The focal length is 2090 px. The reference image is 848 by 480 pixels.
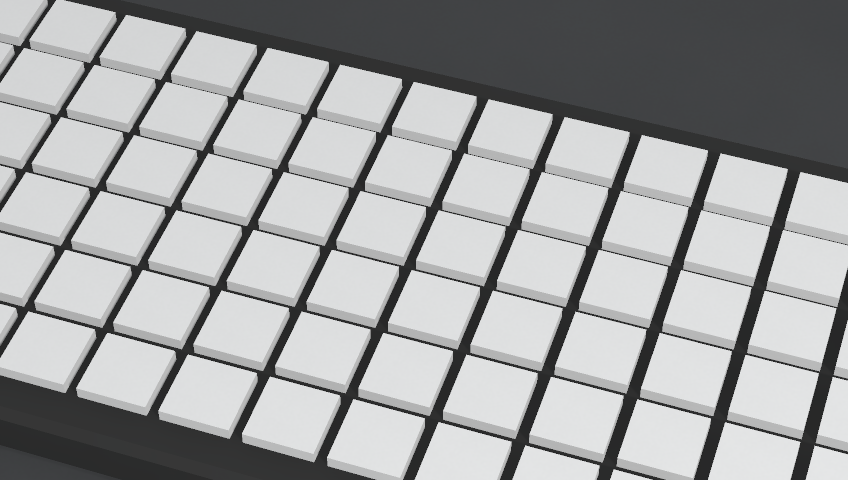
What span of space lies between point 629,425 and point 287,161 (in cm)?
11.0

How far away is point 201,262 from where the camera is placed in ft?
1.54

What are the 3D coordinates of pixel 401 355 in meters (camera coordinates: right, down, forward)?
(-0.005, 0.025, 0.451)

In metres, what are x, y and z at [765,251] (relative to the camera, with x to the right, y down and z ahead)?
(0.077, 0.003, 0.474)

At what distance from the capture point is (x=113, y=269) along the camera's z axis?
46.7 centimetres

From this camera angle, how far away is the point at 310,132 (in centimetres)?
49.5

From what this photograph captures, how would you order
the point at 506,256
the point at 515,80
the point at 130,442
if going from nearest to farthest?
the point at 130,442, the point at 506,256, the point at 515,80

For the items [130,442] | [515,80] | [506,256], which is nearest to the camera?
[130,442]

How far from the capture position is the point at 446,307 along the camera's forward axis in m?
0.46

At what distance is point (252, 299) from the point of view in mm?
461

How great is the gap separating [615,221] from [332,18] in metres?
0.11

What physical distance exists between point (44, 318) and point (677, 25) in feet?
0.61

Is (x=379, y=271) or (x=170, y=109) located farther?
(x=170, y=109)

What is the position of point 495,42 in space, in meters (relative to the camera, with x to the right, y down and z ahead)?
(0.018, -0.051, 0.540)

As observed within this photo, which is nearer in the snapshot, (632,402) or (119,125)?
(632,402)

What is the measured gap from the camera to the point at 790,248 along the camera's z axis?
470mm

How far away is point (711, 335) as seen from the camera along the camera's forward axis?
0.45 meters

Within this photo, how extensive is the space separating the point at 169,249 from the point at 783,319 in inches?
5.41

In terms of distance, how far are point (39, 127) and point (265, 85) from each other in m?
0.06

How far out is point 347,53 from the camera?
0.52m

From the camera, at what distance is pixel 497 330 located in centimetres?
45.5

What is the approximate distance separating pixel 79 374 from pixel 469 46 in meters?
0.15

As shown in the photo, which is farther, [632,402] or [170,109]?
[170,109]
